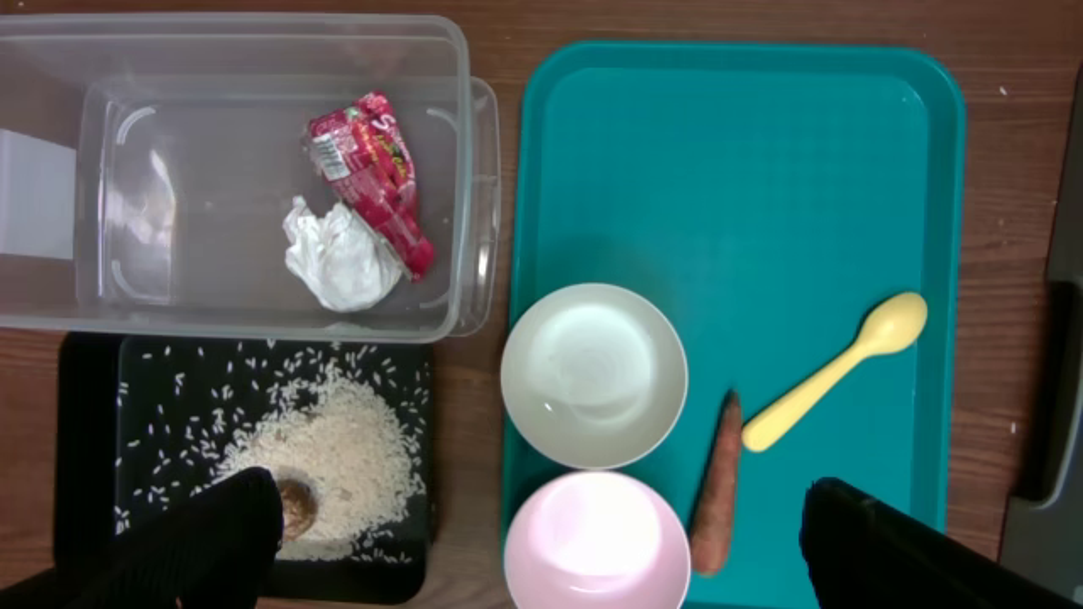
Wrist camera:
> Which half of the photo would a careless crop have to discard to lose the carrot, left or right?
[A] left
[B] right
[B]
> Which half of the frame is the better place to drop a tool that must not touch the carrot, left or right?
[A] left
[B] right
[A]
